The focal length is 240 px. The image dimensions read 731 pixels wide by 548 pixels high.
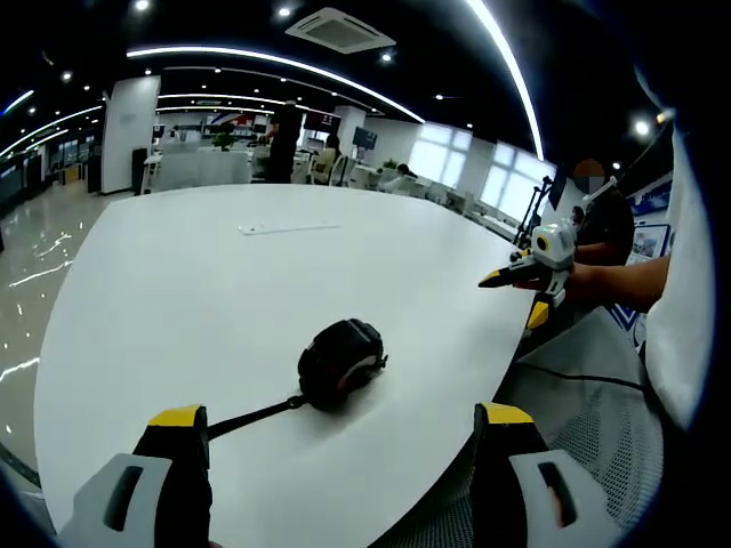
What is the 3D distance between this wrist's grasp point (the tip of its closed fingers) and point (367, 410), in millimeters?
140

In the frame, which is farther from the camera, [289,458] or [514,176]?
[514,176]

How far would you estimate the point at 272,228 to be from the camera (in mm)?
571

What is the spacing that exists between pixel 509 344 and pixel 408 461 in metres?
0.328

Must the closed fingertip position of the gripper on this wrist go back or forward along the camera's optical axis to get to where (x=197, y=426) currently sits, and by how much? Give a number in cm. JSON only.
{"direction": "back", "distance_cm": 4.5}

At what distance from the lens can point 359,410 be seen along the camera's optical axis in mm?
234

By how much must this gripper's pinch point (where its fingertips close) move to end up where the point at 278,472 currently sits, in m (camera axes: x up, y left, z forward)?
(-0.100, 0.067, 0.043)

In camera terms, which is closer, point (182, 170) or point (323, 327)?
point (323, 327)

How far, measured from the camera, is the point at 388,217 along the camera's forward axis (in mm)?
911

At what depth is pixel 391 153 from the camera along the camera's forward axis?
619.0 centimetres

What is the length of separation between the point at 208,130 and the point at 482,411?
751.1 centimetres

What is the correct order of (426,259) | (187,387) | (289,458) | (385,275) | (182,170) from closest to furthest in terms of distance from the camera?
(289,458), (187,387), (385,275), (426,259), (182,170)

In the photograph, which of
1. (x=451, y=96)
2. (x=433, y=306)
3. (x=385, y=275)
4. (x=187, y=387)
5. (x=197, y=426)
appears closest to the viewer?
(x=197, y=426)

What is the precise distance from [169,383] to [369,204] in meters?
1.011

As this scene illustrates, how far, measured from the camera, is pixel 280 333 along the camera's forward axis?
0.300 m

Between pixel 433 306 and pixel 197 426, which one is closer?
pixel 197 426

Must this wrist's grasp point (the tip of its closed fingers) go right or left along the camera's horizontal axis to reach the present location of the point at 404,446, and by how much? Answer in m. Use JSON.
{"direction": "right", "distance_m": 0.051}

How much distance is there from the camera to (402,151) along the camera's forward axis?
5874 mm

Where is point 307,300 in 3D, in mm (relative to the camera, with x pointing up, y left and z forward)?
(-17, 67, 369)

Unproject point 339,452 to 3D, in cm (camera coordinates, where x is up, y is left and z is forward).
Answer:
(-15.2, 1.1, 18.9)

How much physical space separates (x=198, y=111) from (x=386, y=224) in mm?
7488

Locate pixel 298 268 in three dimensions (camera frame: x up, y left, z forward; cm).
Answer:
(3.8, 9.8, 44.1)

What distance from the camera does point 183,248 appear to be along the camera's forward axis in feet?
1.343

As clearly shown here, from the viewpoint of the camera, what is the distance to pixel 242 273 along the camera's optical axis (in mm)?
388

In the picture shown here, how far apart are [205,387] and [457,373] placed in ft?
1.046

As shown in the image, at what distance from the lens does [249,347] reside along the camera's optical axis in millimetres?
268
